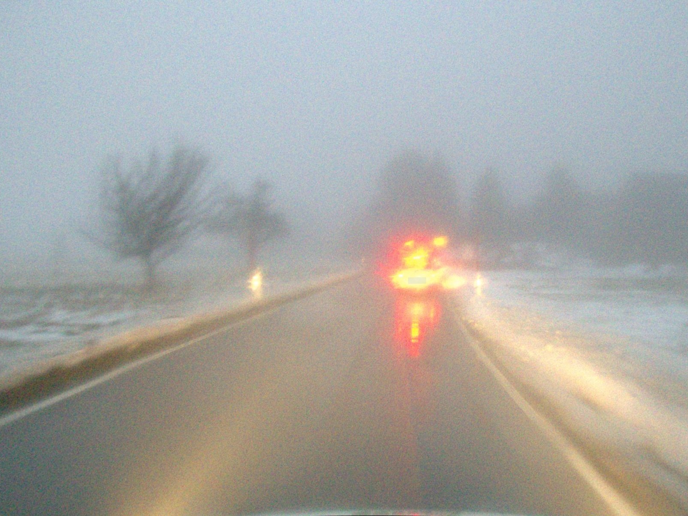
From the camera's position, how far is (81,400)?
24.0 ft

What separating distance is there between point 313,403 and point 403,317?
1949cm

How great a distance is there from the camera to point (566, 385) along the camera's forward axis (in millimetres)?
8680

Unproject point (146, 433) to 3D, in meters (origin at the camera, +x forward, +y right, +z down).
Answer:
(5.98, -1.68, 1.42)

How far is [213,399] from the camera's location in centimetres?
731

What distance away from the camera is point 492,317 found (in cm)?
1601

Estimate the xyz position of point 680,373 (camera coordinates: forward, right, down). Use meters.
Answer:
(8.60, 4.23, 1.38)

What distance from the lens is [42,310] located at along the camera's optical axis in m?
21.4

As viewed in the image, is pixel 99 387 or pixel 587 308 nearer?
pixel 99 387

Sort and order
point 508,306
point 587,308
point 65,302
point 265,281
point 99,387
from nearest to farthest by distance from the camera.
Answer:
1. point 99,387
2. point 508,306
3. point 587,308
4. point 265,281
5. point 65,302

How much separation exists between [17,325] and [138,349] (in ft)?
25.0

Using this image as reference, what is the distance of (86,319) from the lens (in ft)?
60.4

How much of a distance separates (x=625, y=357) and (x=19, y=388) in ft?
25.8

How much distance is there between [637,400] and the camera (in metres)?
7.18

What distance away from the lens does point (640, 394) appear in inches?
290

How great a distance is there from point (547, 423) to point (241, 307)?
12.8 meters

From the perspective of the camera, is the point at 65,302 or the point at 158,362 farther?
the point at 65,302

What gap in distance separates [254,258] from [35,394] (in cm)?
1353

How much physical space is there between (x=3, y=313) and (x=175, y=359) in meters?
12.3

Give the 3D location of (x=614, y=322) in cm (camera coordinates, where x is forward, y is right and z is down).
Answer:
(1619, 640, 145)

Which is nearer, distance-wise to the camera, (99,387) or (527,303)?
(99,387)

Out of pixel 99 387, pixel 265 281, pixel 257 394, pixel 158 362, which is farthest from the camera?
pixel 265 281

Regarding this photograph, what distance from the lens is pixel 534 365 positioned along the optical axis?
10254mm
